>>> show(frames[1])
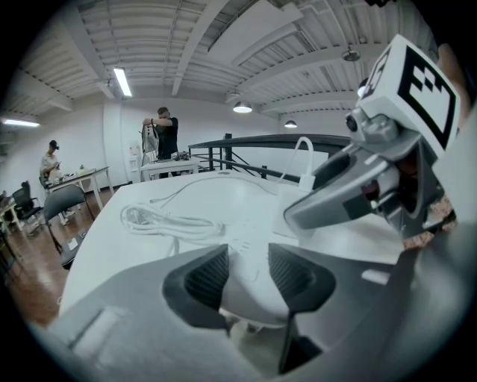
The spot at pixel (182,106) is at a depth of 2.7 m.
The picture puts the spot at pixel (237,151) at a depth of 3.8 m.
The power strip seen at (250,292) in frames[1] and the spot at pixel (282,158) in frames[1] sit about 5.5 m from each other.
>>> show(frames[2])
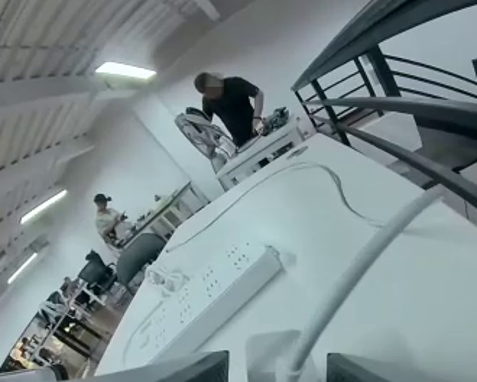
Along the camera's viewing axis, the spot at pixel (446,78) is 2.2 m out.
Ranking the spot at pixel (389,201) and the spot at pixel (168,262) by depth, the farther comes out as the spot at pixel (168,262).
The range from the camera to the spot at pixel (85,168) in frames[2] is 4.4 m.
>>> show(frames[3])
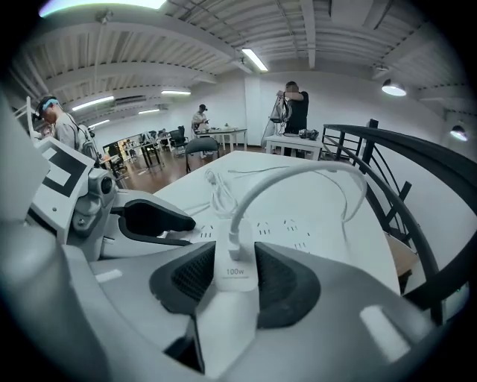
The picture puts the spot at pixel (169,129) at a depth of 5.0 m.
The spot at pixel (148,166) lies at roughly 3.4 m from the camera.
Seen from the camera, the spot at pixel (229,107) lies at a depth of 3.5 m.
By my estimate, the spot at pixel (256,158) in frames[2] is 1.3 m from the camera.
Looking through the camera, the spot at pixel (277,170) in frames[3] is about 0.4 m away.
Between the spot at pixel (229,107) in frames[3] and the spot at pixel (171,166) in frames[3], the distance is 2.8 m.
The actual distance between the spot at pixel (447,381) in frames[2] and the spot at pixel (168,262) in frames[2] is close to 0.6 m.
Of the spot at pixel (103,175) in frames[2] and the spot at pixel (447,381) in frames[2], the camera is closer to the spot at pixel (447,381) in frames[2].
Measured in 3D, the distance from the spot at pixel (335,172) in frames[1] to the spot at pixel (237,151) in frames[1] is 3.9 m.
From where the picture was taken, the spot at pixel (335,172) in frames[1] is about 0.1 m away.
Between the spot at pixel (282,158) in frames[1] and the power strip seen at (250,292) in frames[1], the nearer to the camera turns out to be the power strip seen at (250,292) in frames[1].
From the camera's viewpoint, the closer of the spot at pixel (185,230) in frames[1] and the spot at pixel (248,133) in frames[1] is the spot at pixel (185,230) in frames[1].
